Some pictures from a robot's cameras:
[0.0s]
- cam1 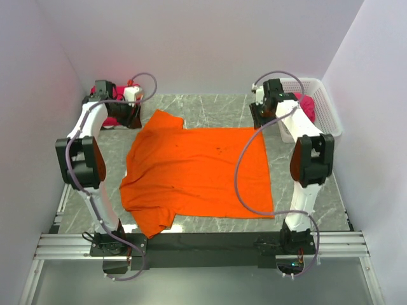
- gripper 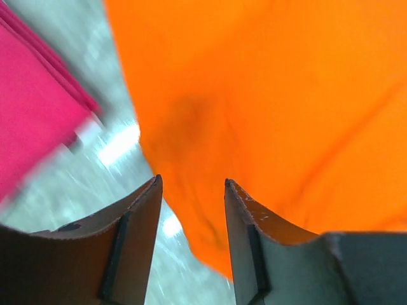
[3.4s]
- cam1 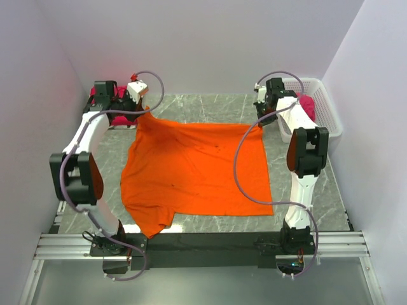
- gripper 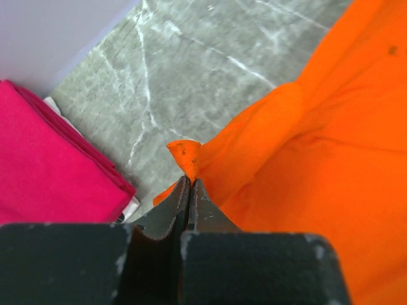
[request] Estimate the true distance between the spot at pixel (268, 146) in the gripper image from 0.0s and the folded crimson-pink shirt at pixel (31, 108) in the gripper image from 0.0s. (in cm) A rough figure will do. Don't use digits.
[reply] Twenty-one centimetres
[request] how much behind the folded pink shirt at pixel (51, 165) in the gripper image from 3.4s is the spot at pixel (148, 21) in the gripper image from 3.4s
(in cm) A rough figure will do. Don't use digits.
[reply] Eight centimetres
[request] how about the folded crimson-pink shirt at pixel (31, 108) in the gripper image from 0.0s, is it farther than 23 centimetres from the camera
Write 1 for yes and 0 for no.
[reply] 0
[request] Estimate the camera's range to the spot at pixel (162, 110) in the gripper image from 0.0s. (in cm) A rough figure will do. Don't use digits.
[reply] Twenty-five centimetres
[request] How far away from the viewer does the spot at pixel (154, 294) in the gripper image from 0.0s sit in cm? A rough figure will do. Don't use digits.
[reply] Twenty-eight centimetres
